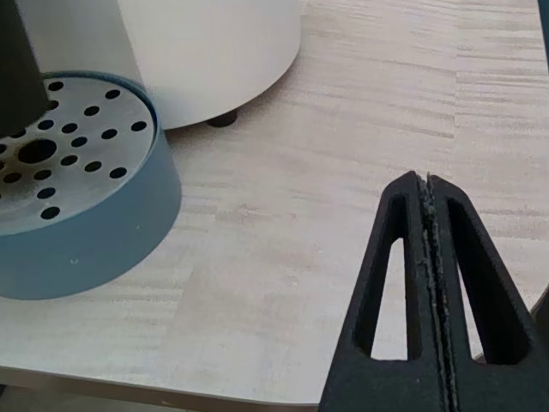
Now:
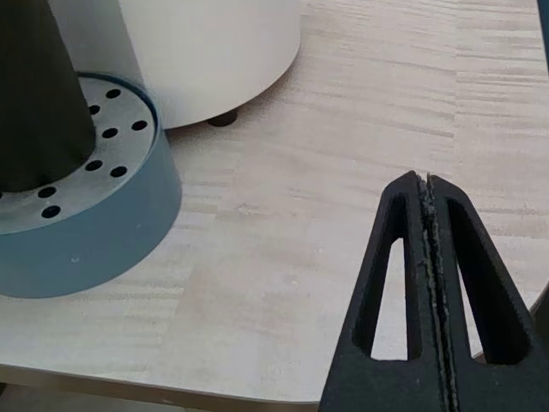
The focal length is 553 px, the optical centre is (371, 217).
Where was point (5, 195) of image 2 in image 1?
[4, 196]
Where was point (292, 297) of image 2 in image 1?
[292, 298]
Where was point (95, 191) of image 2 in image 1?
[94, 192]
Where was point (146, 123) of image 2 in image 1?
[145, 123]
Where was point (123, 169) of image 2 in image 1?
[123, 170]
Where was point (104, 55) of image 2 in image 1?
[102, 55]
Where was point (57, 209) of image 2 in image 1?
[56, 210]
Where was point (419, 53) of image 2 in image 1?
[420, 53]
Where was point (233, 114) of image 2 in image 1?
[233, 115]
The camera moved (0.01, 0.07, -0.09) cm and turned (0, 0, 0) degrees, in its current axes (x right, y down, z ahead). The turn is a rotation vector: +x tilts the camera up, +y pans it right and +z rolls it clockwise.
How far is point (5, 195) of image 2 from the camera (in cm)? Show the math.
In image 1: (4, 196)
Lens distortion: small
Without the rotation = (4, 196) rotated by (0, 0, 0) degrees = (4, 196)
Parallax in x = 4 - 5 = -1 px, too small to triangulate
Depth ~ 25.1 cm
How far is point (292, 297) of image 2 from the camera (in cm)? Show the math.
In image 1: (292, 298)
Lens distortion: small
Without the rotation = (292, 298) rotated by (0, 0, 0) degrees = (292, 298)
Parallax in y = 298 - 297 = 1 px, too small to triangulate
Depth ~ 26.8 cm
